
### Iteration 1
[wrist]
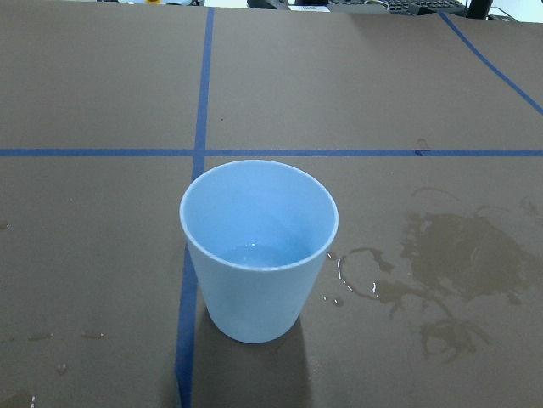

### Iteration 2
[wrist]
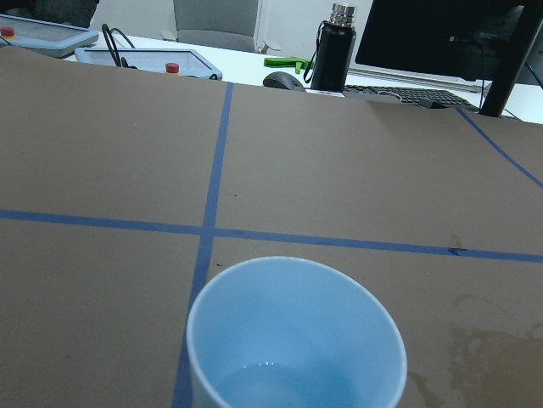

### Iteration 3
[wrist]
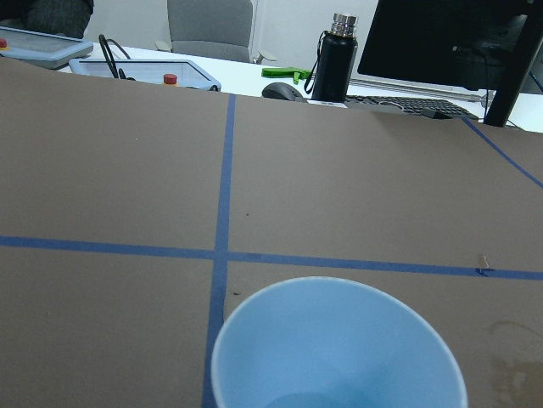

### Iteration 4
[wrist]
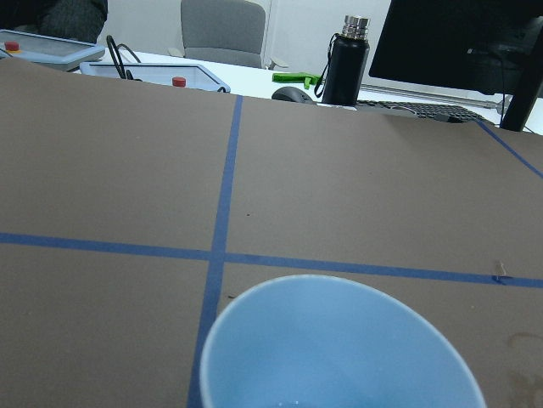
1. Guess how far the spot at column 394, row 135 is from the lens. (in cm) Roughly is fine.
roughly 55 cm
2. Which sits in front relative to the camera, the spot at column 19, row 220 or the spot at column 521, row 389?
the spot at column 521, row 389
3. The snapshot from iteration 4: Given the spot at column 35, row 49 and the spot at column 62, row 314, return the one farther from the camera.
the spot at column 35, row 49
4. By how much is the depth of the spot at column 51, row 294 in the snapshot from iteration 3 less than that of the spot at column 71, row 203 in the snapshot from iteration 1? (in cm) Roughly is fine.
7 cm
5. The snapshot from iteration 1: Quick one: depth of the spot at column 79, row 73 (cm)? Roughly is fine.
roughly 45 cm
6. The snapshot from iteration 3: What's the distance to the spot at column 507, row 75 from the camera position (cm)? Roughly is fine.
roughly 72 cm
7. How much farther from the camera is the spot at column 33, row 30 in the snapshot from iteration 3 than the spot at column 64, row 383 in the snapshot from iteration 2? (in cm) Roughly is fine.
100 cm
